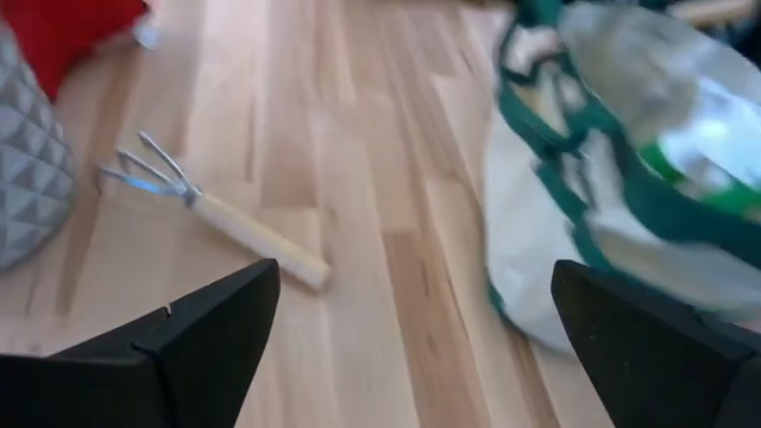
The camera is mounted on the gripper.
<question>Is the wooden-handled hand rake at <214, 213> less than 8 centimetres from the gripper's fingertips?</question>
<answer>Nope</answer>
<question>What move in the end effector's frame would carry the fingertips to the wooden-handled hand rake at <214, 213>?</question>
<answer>Left 11.4 centimetres, down 2.3 centimetres and forward 12.6 centimetres</answer>
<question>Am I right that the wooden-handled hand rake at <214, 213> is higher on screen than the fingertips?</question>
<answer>Yep</answer>
